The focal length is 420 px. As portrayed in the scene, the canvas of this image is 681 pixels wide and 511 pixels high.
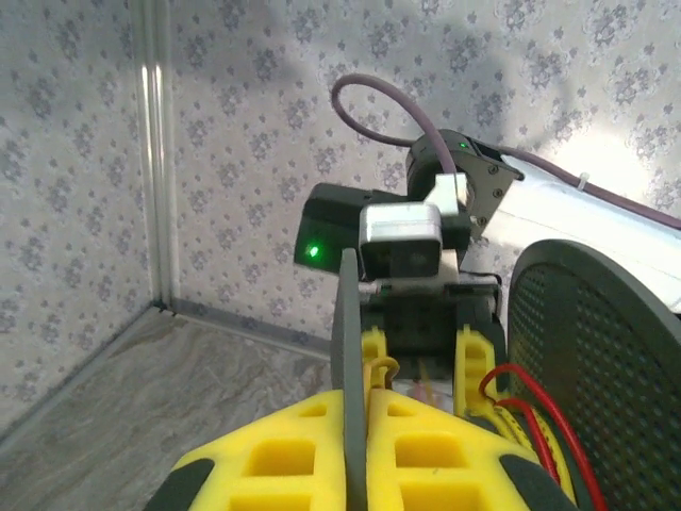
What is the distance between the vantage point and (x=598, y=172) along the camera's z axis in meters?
0.619

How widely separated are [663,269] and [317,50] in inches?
20.95

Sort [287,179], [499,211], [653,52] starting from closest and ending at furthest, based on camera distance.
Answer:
[499,211] < [653,52] < [287,179]

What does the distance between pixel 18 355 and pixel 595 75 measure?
88.4cm

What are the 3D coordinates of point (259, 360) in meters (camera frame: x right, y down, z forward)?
(-0.159, 0.192, 0.768)

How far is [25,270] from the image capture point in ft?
1.804

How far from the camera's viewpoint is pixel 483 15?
0.562 m

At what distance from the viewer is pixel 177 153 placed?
0.750 meters

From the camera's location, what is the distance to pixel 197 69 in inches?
26.51

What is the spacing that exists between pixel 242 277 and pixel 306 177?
26.2 centimetres

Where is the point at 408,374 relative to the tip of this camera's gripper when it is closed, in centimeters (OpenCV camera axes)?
(3.8, 4.0, 17.3)

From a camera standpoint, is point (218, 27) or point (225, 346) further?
point (225, 346)

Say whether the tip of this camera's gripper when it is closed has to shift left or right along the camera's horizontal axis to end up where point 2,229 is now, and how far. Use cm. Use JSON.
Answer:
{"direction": "left", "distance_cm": 42.1}

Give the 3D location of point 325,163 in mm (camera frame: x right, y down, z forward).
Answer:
(-35, -156, 704)

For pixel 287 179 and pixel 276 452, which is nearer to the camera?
pixel 276 452

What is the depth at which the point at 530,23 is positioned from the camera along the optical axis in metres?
0.554

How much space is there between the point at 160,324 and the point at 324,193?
2.053 ft

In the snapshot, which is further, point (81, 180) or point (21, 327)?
point (81, 180)

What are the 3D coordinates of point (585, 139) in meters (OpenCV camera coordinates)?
(0.350, -0.169, 0.604)

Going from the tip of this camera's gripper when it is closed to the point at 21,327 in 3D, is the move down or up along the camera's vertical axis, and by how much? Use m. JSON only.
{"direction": "down", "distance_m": 0.063}

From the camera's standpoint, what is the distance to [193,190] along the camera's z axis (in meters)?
0.778

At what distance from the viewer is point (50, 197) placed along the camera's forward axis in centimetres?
56.2

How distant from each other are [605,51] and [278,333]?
73.2cm

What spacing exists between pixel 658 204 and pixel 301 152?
0.559 meters

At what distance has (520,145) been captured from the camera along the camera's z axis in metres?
0.626

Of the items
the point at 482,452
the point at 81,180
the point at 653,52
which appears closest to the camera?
the point at 482,452

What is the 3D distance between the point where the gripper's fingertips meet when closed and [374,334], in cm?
14.4
